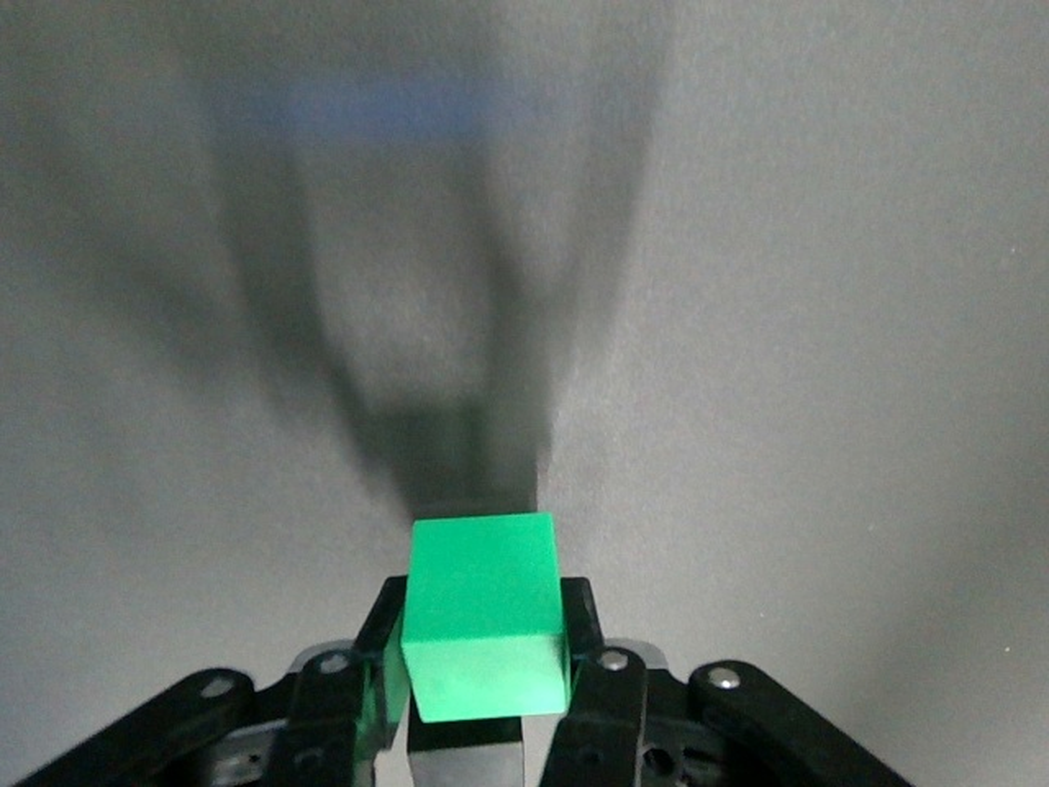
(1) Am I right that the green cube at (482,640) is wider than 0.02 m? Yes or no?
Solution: Yes.
